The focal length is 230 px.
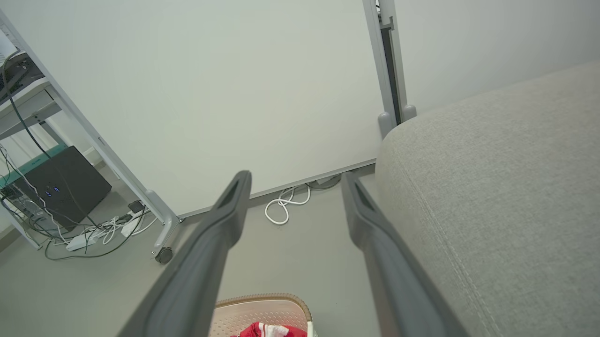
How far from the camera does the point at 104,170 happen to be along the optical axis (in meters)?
2.25

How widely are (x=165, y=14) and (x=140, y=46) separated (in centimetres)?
12.3

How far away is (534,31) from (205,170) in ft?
3.65

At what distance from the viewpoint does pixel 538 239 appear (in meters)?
0.18

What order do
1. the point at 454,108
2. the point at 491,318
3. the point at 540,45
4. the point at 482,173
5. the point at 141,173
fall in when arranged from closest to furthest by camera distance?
the point at 491,318 → the point at 482,173 → the point at 454,108 → the point at 540,45 → the point at 141,173

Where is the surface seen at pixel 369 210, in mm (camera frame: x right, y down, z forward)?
(25, 16, 80)

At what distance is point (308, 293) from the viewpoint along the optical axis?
595 mm

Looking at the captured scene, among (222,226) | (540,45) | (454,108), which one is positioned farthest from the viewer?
(540,45)

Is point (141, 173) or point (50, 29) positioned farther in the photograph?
point (141, 173)

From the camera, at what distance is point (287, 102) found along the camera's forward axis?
2.361 feet

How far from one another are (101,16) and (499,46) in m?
1.10

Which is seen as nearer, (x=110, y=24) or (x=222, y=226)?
(x=222, y=226)

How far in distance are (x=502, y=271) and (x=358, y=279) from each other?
1.456ft

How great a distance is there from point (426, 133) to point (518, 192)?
172 mm

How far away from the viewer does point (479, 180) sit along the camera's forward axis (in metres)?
0.25

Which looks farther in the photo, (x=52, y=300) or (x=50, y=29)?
(x=52, y=300)

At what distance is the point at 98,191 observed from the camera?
5.910 ft

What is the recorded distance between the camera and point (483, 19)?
1.878 feet

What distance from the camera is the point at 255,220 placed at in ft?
2.98

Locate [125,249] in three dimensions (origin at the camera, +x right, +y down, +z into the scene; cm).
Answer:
(-83.8, 40.7, 108.1)

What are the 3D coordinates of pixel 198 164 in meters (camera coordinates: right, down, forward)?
(-0.375, -0.005, 0.857)

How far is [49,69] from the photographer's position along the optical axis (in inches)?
26.42

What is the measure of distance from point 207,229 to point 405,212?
0.30 meters
